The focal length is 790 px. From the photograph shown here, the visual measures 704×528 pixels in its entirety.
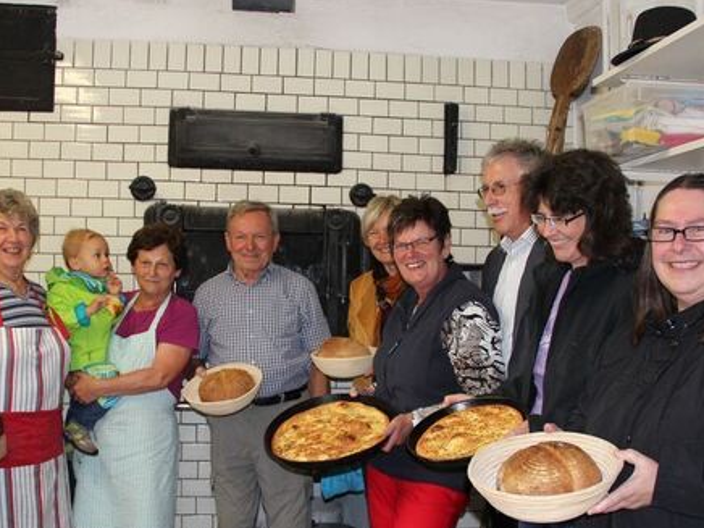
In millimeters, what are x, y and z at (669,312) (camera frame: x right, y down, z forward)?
(693, 106, 1765)

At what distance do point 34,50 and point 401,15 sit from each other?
193 cm

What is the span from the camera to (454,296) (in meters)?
2.57

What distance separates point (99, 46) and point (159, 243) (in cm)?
140

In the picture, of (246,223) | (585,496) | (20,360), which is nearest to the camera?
(585,496)

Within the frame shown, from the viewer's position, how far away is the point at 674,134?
9.57 ft

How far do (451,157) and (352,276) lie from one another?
85 centimetres

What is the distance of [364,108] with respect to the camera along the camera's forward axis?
428cm

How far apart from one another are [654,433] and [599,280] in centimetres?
57

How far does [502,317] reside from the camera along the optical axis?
267 centimetres

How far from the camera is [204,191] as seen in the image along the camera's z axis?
4.13m

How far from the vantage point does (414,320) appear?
266 centimetres

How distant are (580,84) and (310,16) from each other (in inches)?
57.2

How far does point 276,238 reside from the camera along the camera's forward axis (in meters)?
3.55

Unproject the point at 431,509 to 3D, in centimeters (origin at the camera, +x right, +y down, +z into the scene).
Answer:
(25, 77, 249)

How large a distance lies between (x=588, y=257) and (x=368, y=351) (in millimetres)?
1235

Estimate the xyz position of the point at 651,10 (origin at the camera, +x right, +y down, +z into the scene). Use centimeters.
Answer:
(116, -98, 313)

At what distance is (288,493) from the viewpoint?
3329 mm

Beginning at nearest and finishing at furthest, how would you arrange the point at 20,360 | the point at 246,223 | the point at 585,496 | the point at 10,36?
the point at 585,496 < the point at 20,360 < the point at 246,223 < the point at 10,36

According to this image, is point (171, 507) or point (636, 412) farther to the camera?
point (171, 507)

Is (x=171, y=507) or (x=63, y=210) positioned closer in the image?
(x=171, y=507)

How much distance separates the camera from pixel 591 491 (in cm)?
148
